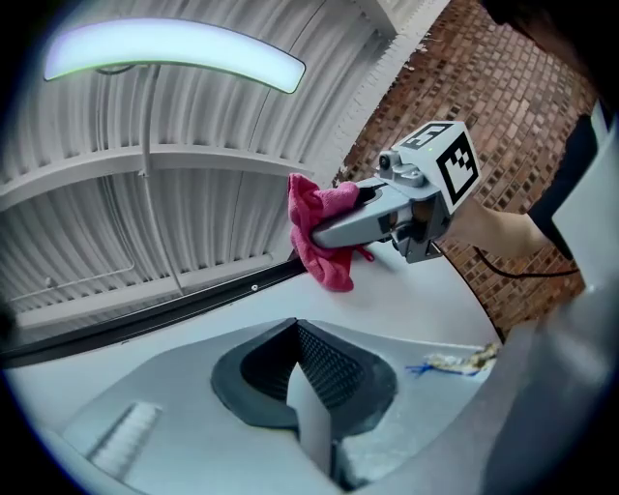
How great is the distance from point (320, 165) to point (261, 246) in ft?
4.406

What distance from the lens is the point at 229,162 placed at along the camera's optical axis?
0.861m

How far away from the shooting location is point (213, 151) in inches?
29.86

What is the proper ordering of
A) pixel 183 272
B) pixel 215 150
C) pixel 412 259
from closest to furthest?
pixel 412 259
pixel 215 150
pixel 183 272

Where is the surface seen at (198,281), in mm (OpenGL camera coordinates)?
(-1388, -435, -1511)

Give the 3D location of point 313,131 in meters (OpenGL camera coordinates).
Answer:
(0.023, 1.049, -1.128)

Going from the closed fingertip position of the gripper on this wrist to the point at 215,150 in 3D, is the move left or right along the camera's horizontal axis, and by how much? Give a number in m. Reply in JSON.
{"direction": "left", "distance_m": 0.655}

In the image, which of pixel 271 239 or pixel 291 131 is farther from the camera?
pixel 271 239

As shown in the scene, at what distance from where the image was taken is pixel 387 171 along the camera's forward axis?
0.158 meters

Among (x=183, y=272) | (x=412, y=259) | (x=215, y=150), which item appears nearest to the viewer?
(x=412, y=259)

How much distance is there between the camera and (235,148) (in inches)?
35.19

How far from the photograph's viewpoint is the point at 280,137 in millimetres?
1027

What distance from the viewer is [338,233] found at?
0.139 meters

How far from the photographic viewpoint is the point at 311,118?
1.009m

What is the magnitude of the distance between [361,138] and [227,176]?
1078mm

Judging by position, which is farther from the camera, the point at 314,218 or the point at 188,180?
the point at 188,180

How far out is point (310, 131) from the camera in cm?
110.6

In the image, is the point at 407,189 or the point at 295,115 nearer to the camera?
the point at 407,189

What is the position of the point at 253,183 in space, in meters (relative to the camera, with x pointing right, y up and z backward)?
(-0.519, 0.575, -1.207)

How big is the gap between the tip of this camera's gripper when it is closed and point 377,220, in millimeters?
98

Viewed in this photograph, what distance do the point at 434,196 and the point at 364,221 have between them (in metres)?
0.077

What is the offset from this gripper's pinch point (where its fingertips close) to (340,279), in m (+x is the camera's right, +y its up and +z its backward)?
(0.024, 0.018, -0.042)

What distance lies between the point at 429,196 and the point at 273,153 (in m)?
1.322

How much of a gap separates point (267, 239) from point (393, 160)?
1970 mm

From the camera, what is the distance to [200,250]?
1403mm

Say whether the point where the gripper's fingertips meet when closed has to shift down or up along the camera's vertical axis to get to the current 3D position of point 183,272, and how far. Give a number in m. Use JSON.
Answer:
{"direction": "down", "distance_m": 0.262}

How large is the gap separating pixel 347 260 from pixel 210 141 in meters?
1.186
